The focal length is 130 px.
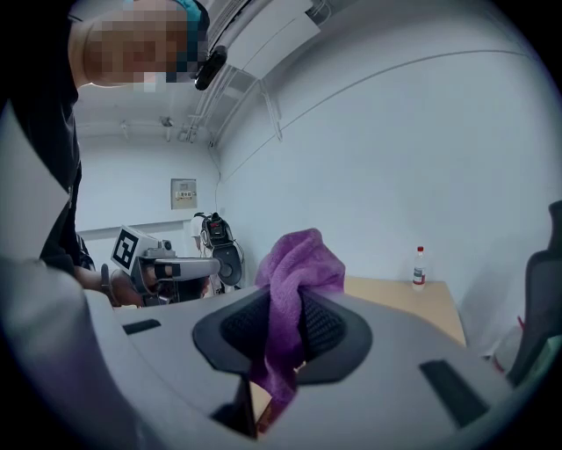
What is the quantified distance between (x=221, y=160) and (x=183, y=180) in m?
0.858

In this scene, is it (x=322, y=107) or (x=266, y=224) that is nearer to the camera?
(x=322, y=107)

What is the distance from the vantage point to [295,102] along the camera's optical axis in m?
1.046

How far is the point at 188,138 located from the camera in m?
1.991

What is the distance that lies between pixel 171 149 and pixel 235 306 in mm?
3099

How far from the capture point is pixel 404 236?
61.4 cm

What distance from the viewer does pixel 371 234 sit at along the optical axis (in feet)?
2.478

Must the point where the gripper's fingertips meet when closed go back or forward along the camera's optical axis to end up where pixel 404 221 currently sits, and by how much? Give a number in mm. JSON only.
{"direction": "forward", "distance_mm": 504}

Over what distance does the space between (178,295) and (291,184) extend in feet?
3.797

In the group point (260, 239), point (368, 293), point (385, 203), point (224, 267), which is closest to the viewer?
point (368, 293)

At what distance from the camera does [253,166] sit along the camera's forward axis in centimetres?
163.4

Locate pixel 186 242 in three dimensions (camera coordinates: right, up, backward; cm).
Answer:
(-173.3, -37.5, -200.5)

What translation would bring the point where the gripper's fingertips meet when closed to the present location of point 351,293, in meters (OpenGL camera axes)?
(0.393, -0.363, -0.551)

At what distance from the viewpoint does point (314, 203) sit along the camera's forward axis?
1048 mm

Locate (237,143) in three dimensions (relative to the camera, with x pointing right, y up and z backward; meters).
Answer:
(-0.762, 1.251, -1.891)

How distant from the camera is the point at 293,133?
111.4cm

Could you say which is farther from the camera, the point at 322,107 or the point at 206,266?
the point at 322,107

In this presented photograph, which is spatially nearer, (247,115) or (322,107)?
(322,107)

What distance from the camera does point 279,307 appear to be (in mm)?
95

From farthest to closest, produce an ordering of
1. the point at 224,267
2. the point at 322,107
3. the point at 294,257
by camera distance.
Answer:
the point at 224,267, the point at 322,107, the point at 294,257

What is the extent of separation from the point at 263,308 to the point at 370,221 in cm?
87.5

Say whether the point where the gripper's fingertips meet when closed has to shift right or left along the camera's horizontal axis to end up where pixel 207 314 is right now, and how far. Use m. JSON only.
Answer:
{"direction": "left", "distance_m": 0.033}

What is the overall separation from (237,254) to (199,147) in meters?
2.427

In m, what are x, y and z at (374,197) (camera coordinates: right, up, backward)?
(0.563, 0.148, -0.727)

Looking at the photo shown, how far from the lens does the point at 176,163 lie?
1.952 metres

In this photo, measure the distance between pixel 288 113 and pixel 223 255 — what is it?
1639 millimetres

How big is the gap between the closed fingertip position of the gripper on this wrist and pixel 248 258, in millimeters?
1921
